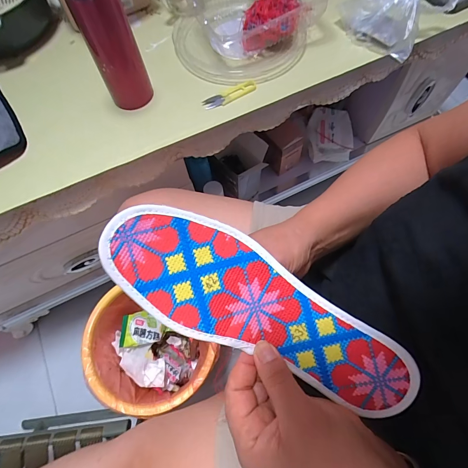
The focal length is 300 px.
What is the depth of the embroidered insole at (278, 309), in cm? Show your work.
Edges: (102, 234), (419, 378)
Actual size ≈ 26.0 cm
Size in the image = √((419 - 102)² + (378 - 234)²) = 348 px
Depth = focal length × actual size / size in the image = 300 × 26.0 / 348 = 22.4 cm
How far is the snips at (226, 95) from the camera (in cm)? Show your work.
Edges: (204, 107), (256, 84)
Actual size ≈ 9.5 cm
Size in the image = √((256 - 204)² + (107 - 84)²) = 57 px
Depth = focal length × actual size / size in the image = 300 × 9.5 / 57 = 50.0 cm
